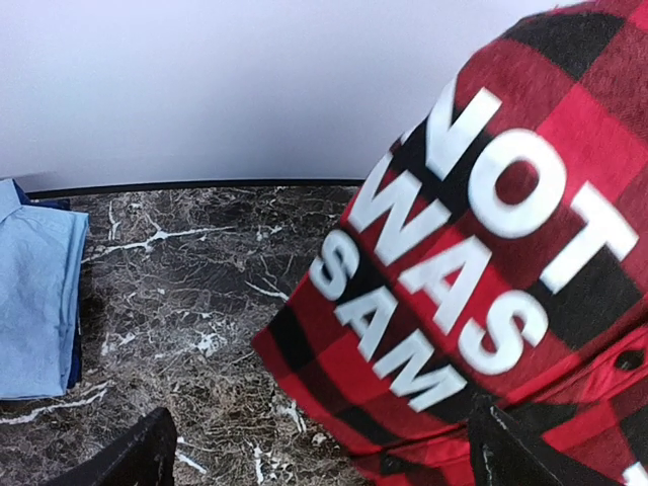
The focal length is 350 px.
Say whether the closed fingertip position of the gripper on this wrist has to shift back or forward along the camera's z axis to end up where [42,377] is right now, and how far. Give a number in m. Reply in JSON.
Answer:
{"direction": "forward", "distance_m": 0.114}

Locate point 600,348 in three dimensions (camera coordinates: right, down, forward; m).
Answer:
(0.116, 0.042, 0.103)

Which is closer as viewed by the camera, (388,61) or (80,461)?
(80,461)

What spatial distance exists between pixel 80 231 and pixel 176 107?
8.31 inches

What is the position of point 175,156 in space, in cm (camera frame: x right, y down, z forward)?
(-20.8, -13.1, 48.0)

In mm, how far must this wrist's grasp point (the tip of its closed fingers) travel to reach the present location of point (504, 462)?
52

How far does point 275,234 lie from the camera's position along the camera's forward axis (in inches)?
19.09

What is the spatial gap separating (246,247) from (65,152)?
30.7cm

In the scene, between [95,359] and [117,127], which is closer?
[95,359]

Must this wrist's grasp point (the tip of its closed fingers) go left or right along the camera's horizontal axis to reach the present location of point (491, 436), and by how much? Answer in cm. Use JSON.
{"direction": "right", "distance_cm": 4.5}

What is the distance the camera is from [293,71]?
431 mm

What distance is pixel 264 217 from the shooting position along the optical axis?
1.637 ft

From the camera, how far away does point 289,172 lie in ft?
1.91

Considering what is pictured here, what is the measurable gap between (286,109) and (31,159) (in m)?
0.39

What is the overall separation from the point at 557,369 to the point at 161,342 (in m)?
0.36

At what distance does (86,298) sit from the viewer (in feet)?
1.13

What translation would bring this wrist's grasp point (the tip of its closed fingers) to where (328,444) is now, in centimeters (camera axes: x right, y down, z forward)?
(1.2, 15.9, 23.5)

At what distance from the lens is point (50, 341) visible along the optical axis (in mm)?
233

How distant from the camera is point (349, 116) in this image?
52.3 centimetres

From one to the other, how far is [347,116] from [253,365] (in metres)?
0.39

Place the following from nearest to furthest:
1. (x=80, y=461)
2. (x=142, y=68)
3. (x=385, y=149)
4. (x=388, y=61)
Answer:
(x=80, y=461) < (x=142, y=68) < (x=388, y=61) < (x=385, y=149)

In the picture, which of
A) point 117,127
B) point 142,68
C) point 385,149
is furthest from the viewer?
point 385,149

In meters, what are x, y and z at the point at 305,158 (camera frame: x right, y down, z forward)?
(-0.016, -0.143, 0.567)

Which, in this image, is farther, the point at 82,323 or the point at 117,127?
the point at 117,127

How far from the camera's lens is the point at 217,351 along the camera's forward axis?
0.36 metres

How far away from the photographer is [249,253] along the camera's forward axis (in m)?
0.45

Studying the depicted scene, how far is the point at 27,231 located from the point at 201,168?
0.30 metres
